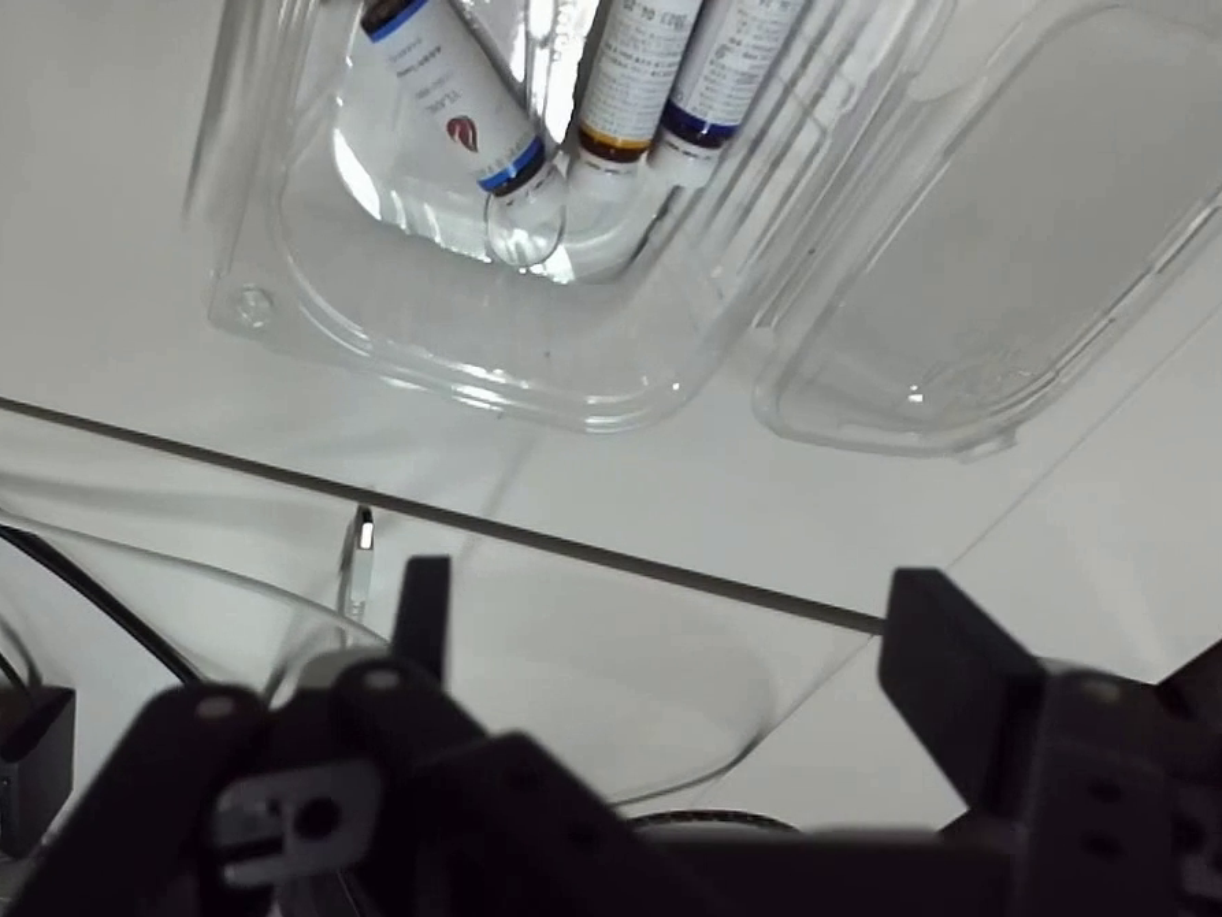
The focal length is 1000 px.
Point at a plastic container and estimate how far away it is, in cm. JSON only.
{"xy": [485, 336], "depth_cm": 38.5}
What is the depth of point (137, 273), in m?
0.36
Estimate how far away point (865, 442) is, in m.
0.42
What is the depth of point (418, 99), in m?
0.31
